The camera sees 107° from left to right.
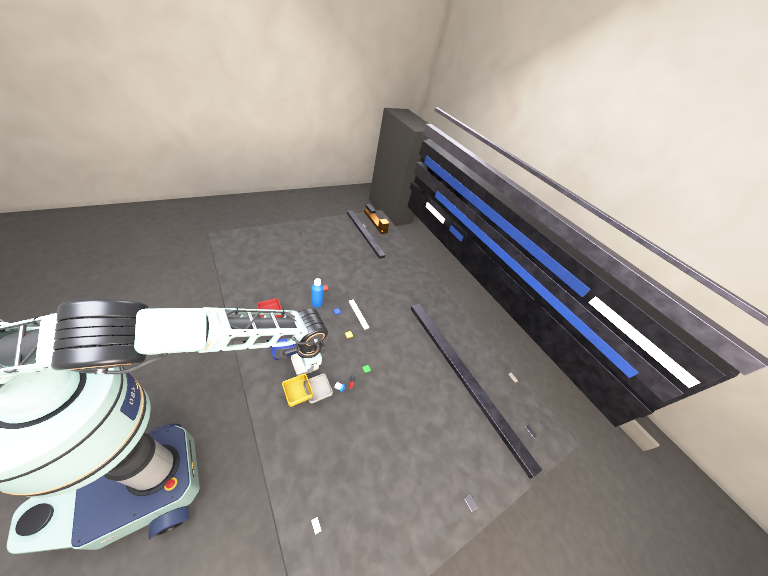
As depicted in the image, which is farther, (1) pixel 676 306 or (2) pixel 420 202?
(2) pixel 420 202

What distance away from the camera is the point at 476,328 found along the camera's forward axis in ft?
4.763

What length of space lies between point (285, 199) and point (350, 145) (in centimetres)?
102.6

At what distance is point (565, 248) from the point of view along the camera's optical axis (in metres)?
1.232

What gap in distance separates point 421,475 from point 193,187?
132.07 inches

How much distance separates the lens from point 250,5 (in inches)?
88.16

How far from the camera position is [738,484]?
186.8 cm

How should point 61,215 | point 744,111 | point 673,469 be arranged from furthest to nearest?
point 61,215, point 673,469, point 744,111

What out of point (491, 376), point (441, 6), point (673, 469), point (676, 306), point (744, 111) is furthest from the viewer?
point (441, 6)

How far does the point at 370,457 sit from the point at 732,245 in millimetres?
2324

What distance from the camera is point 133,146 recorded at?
2504 mm

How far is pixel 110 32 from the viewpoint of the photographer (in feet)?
6.597

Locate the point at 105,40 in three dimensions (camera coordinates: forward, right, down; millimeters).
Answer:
(2025, -1982, -1761)

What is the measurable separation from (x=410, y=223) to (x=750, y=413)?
118.45 inches

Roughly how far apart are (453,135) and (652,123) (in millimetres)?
1824

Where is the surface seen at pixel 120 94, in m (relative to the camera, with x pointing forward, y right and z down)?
(2.245, -2.079, -1.527)

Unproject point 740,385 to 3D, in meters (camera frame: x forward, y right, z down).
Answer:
(1.754, 2.197, 0.601)

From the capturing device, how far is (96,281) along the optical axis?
2.130 meters

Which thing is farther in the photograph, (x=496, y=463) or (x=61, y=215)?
(x=61, y=215)

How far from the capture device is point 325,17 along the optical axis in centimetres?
250.4

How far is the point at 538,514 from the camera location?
1643mm

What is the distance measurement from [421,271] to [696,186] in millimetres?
1741
